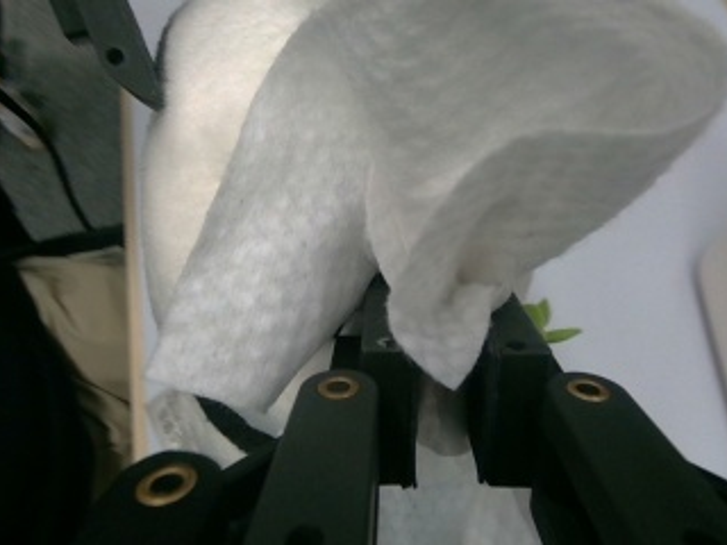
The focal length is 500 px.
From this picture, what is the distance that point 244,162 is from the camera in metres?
0.093

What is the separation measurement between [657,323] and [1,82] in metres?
1.275

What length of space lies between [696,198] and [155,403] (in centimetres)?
37.1

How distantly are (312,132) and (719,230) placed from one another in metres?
0.345

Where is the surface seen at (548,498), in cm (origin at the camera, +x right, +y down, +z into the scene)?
(2.7, 3.3, 7.1)

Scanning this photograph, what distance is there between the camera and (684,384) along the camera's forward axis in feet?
0.917

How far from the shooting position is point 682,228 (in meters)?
0.324

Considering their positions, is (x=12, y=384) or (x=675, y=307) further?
(x=12, y=384)

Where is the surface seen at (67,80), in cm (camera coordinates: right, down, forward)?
(-72.6, -47.2, 123.5)

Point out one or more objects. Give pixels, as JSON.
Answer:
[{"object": "folded white wipe", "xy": [446, 171]}]

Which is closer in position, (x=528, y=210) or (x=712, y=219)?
(x=528, y=210)

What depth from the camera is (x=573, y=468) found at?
2.31 inches

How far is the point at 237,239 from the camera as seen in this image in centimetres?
9.3

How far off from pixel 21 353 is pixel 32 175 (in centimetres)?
95.1

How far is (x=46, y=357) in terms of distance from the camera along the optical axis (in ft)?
1.189

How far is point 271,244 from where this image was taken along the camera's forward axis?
91 millimetres

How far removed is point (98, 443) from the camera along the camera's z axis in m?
0.373

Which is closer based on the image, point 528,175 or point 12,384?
point 528,175
